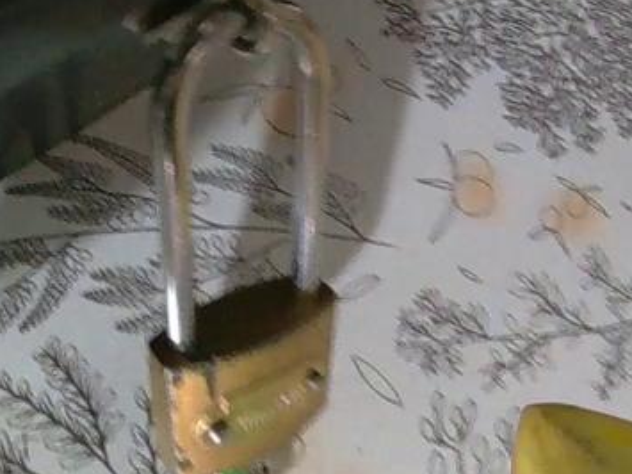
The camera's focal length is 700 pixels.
Query: What distance along the pointing axis separates the jaws from the padlock?
Result: 0.8cm
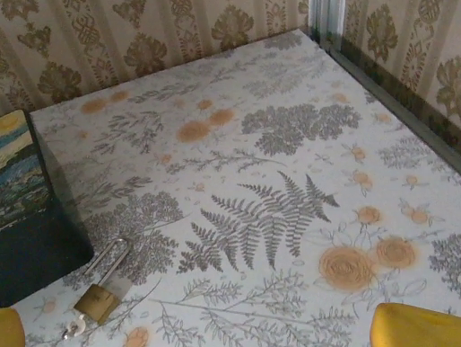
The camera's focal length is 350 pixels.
Query: What distance along the pointing axis separates the jaws from the tiny brass padlock located at column 97, row 302?
A. 9.3cm
B. 15.4cm
Result: B.
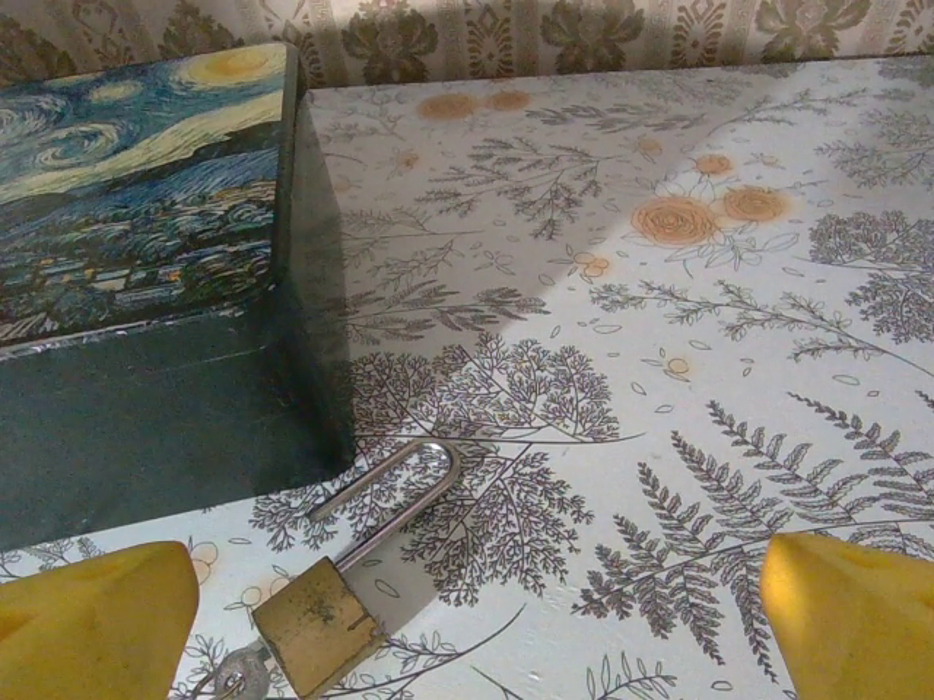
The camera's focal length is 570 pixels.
Query: What distance along the pointing axis separates the jaws from the tiny brass padlock located at column 315, row 627?
A. 6.6cm
B. 3.8cm
Result: B.
